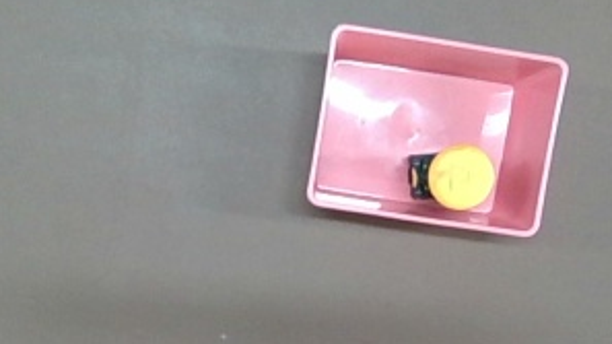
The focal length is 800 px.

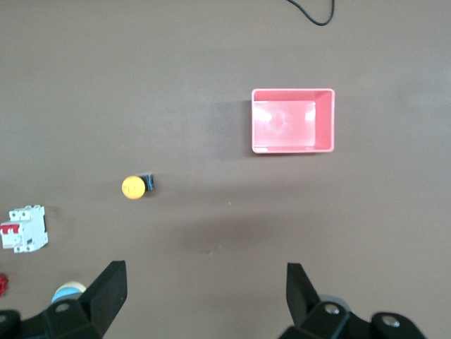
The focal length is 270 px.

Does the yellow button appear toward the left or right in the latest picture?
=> left
